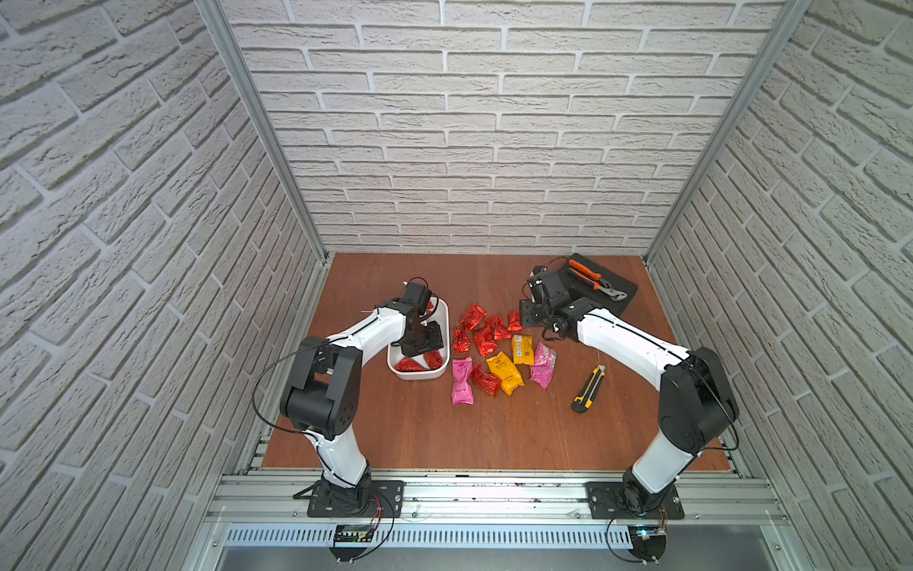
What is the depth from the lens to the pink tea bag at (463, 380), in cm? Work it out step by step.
Edges: (463, 358), (463, 403)
True size ≈ 11.5 cm
Size in the image = 403 − 358 = 45 px
Focal length ≈ 340 px
Distance from the camera = focal length × true size ÷ size in the image = 340 × 11.5 ÷ 45 = 86.9 cm
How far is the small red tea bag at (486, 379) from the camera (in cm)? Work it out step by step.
Edges: (473, 366), (499, 392)
True size ≈ 9.2 cm
Size in the image = √((499 − 473)² + (392 − 366)²) = 37 px
Distance from the camera = focal length × true size ÷ size in the image = 340 × 9.2 ÷ 37 = 84.5 cm
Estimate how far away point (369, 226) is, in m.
1.17
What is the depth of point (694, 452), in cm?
47.4
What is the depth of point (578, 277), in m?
1.07
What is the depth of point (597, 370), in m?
0.95
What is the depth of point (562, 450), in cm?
82.9
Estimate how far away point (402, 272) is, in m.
1.18
